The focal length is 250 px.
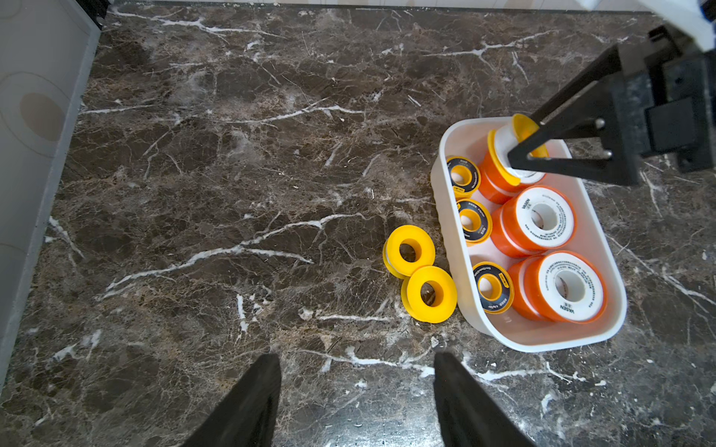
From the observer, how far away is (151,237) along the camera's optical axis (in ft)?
0.98

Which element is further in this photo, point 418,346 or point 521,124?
point 418,346

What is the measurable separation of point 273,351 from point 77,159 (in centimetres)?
34.2

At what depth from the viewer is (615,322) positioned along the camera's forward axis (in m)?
0.25

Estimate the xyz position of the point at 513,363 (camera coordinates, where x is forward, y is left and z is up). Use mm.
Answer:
(290, -183, -153)

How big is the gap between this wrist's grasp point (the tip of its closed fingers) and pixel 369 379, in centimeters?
20.9

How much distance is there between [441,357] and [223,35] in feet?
1.68

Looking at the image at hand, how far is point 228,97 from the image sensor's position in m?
0.37

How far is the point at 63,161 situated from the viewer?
32.0 cm

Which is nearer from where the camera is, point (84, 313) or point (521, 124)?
point (521, 124)

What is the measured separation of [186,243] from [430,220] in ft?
1.00

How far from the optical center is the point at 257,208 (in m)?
0.32

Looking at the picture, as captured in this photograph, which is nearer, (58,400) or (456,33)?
(58,400)

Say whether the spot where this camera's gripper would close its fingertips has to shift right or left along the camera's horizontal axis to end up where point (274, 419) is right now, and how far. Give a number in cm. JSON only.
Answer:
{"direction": "left", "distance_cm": 2.9}

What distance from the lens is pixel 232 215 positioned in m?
0.32

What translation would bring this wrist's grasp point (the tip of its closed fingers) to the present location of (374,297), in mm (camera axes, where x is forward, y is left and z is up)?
(204, -23, -32)

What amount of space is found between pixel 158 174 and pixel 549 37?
68.0cm

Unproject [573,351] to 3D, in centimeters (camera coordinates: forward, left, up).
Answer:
(29.9, -26.1, -14.4)

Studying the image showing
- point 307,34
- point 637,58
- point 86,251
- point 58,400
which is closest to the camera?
point 637,58

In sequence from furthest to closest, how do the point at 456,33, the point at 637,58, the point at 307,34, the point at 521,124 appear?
the point at 456,33 → the point at 307,34 → the point at 521,124 → the point at 637,58

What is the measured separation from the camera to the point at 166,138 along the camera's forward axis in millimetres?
340

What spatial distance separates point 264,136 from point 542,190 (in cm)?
36.2

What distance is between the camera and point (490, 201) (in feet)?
1.14

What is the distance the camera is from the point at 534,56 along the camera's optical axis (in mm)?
445

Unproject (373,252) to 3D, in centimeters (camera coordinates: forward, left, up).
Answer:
(31.6, -2.3, -3.5)

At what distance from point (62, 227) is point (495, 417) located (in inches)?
17.60

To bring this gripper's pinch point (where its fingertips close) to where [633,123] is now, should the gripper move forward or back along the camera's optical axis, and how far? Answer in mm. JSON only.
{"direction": "forward", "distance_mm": 55}
